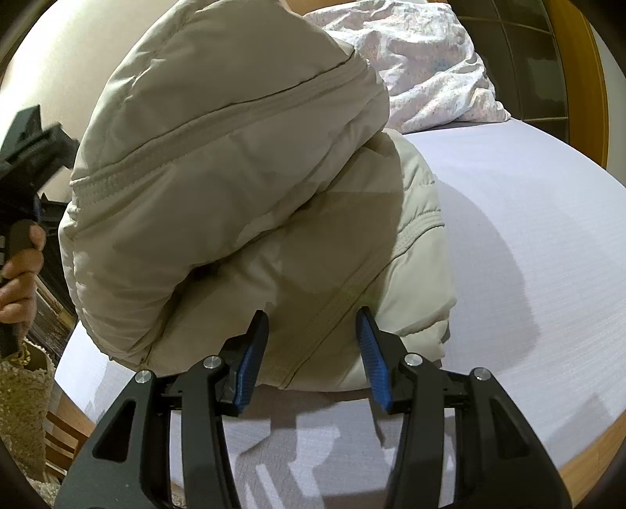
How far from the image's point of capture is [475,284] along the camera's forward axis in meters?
0.142

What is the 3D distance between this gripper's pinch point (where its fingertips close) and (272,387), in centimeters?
6.5

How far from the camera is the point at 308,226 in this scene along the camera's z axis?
133 mm

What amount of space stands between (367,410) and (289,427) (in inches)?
1.94

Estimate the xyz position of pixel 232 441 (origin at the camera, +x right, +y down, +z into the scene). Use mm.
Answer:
(-54, 128, 121)

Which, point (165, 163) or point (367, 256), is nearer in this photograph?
point (165, 163)

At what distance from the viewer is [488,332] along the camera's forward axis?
113 mm

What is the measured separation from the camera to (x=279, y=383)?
0.118 metres

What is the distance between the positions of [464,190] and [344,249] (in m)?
0.186

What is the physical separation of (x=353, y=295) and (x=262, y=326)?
5.1 cm

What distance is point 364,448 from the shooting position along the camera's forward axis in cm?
9.6

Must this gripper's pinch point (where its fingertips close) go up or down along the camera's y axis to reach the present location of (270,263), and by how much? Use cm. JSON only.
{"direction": "up", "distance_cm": 3.2}

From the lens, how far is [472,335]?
118 mm

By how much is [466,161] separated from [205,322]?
0.340 m

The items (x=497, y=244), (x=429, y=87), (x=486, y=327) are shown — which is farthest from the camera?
(x=429, y=87)

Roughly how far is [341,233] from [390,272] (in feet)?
0.114

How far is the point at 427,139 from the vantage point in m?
0.351

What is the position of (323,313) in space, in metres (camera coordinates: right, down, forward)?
(0.006, 0.031, 0.124)

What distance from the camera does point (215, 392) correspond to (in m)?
0.062

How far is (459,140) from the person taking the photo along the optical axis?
31.3cm

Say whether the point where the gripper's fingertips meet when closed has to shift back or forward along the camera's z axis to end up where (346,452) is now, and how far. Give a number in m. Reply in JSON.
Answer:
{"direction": "back", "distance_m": 0.032}

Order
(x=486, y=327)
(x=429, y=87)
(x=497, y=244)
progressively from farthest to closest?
(x=429, y=87) → (x=497, y=244) → (x=486, y=327)

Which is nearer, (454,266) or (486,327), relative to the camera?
(486,327)

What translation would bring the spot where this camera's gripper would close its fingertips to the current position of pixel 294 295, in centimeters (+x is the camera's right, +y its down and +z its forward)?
(-1.1, -1.5, -0.4)

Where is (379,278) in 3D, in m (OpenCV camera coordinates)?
(0.036, 0.013, 0.127)

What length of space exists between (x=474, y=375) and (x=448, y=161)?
0.993ft

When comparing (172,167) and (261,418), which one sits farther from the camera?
(261,418)
